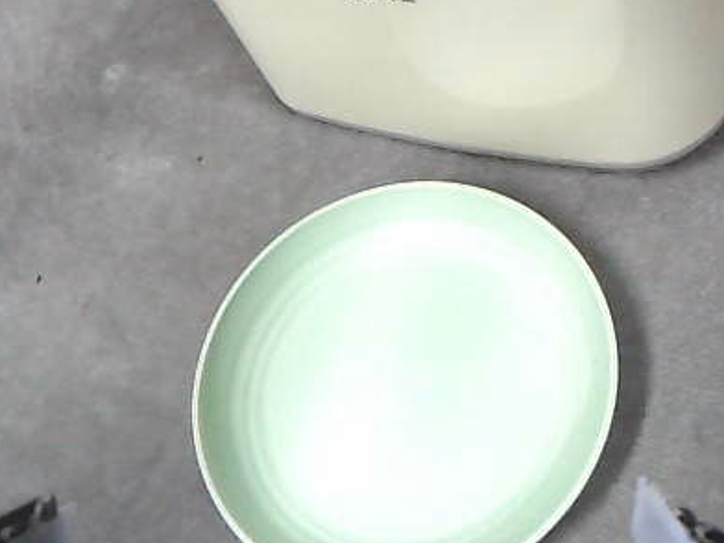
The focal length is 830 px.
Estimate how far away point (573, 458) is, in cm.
34.7
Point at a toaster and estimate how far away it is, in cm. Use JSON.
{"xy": [492, 28], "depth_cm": 32.3}
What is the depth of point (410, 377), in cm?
39.7
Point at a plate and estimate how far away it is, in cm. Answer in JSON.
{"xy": [399, 381], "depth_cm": 39.8}
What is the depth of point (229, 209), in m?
0.48
